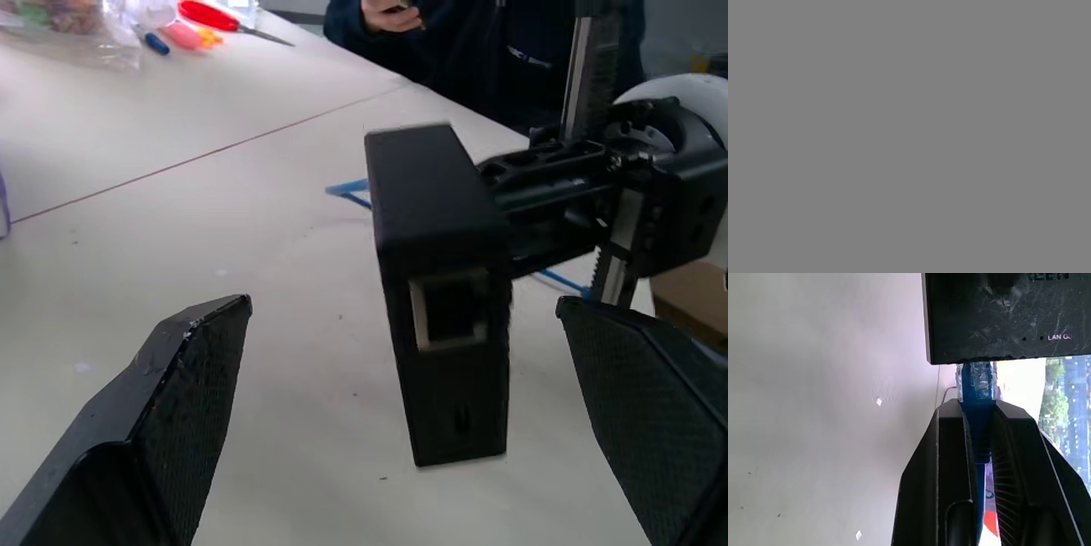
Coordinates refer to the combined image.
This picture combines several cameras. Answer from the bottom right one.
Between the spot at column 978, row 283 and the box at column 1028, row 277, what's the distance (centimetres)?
1.2 centimeters
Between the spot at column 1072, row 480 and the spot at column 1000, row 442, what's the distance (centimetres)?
1.7 centimeters
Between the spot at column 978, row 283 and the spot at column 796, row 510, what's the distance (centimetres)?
12.9 centimeters
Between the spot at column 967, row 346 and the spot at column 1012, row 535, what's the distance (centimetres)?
4.3 centimeters
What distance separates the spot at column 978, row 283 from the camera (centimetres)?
6.9 centimeters
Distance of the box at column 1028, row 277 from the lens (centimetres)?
7.0 centimeters
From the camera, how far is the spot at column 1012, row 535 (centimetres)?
6.9 centimeters
